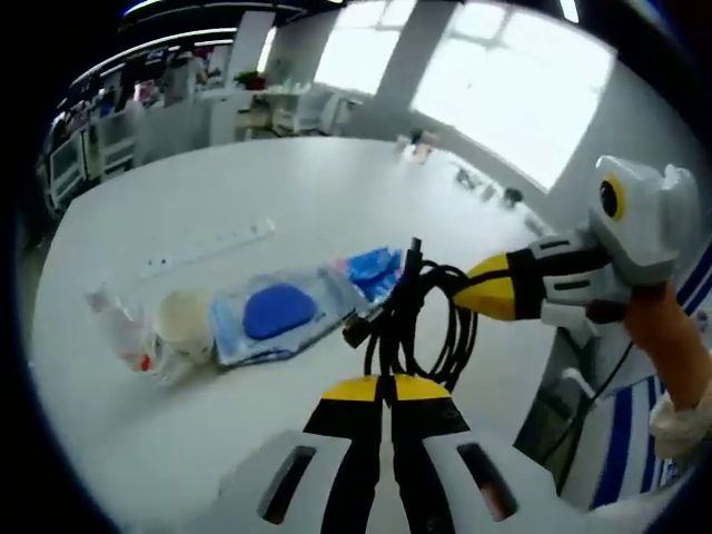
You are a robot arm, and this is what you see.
* **the surface at <344, 164> camera range:** 0.771 meters
* **sensor-to-surface at <547, 119> distance:** 1.268 meters
* **line length the surface at <547, 119> to the surface at <467, 157>:** 0.913 meters
* **the surface at <332, 337> depth estimate:** 0.328 meters
* **the surface at <546, 253>/the surface at <317, 185> farther from lens:** The surface at <317, 185>
* **camera range gap the surface at <467, 157> over the surface at <299, 250>:** 1.550 meters
